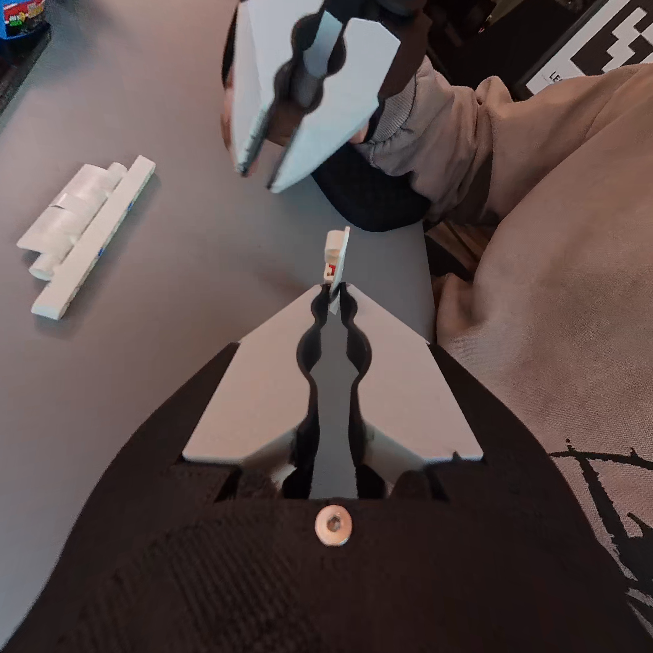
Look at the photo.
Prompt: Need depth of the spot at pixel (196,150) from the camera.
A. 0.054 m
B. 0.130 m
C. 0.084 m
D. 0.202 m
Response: D

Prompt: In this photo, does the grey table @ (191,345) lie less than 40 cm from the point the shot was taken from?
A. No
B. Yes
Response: B

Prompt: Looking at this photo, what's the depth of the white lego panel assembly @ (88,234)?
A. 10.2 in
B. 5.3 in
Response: B

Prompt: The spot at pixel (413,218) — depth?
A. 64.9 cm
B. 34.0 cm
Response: B

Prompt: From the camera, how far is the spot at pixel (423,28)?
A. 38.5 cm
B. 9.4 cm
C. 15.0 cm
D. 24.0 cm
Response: C

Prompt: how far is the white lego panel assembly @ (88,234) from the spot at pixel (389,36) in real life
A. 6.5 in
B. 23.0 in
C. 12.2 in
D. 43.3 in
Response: A

